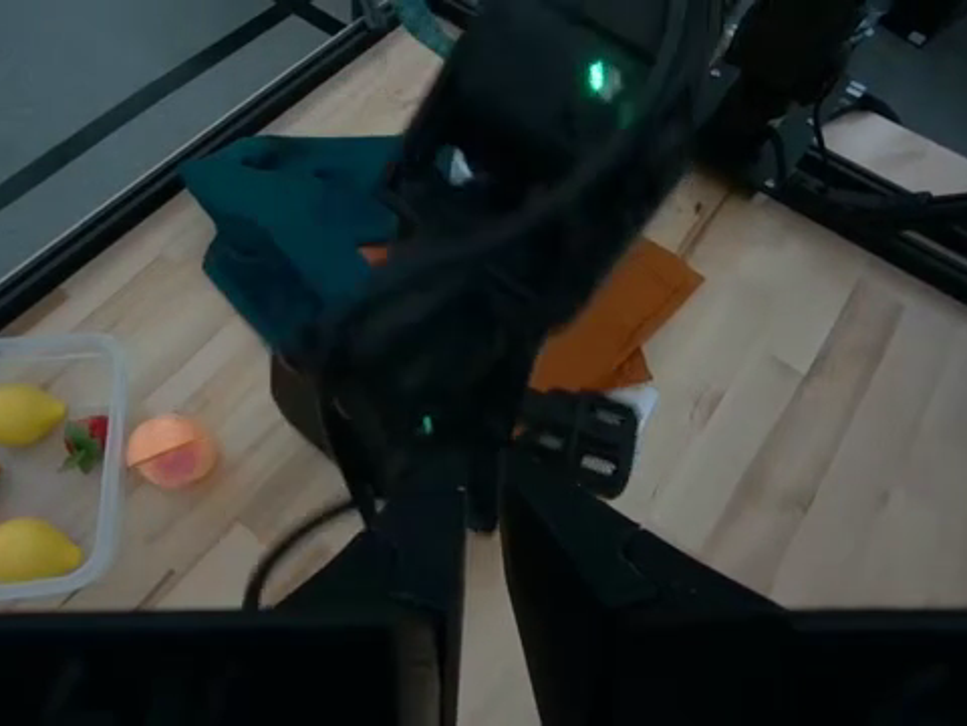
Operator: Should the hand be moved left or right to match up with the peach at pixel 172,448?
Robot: left
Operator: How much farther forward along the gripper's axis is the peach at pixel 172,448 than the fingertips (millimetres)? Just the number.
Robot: 293
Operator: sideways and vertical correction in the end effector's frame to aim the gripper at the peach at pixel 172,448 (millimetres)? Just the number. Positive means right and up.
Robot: [-179, -143]
